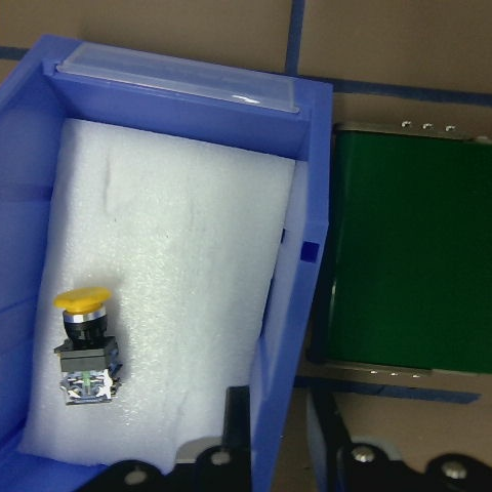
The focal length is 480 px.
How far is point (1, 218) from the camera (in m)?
0.294
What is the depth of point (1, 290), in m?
0.309
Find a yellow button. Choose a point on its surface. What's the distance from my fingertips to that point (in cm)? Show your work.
Where the fingertips would meet: at (277, 418), depth ~ 16.0 cm
Yellow button: at (79, 301), depth ~ 32.2 cm
Forward = object depth - fingertip depth = 32.2 - 16.0 = 16.2 cm
Right of the fingertips ~ -12.2 cm
Down from the fingertips ~ -2.1 cm
Straight-line distance = sqrt(forward**2 + right**2 + down**2) = sqrt(16.2**2 + (-12.2)**2 + (-2.1)**2) = 20.4 cm
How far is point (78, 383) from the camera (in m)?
0.337
